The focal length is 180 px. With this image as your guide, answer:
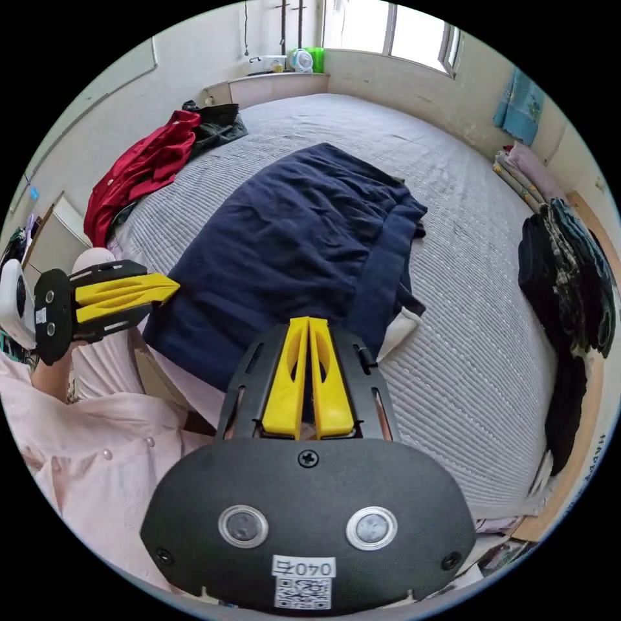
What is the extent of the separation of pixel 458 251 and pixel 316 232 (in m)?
0.281

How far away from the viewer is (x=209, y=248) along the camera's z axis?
7.36 inches

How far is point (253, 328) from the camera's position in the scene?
175 mm

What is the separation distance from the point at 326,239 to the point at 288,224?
0.050 metres

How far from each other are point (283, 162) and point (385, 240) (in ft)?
0.719

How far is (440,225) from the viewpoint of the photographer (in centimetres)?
28.3

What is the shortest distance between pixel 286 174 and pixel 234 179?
160mm

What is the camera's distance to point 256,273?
0.189 m

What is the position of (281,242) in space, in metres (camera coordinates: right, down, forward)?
(-0.033, -0.087, 0.199)

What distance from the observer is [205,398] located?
188 mm

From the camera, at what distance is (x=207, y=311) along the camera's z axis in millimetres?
178

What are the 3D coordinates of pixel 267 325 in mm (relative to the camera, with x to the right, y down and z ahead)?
(-42, 7, 178)

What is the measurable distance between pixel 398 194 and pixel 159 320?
0.417 meters

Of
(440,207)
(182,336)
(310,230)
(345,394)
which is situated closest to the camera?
(345,394)

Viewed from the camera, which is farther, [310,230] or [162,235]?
[162,235]

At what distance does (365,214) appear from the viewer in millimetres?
228

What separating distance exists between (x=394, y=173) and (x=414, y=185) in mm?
60

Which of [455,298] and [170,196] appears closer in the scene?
[455,298]

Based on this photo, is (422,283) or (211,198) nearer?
(422,283)

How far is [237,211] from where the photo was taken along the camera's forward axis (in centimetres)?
20.1

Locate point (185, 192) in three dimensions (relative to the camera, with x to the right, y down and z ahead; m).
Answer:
(-0.280, -0.280, 0.291)

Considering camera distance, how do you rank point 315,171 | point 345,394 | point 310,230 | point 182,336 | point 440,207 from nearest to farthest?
point 345,394, point 182,336, point 310,230, point 315,171, point 440,207

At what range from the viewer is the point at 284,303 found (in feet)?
0.610
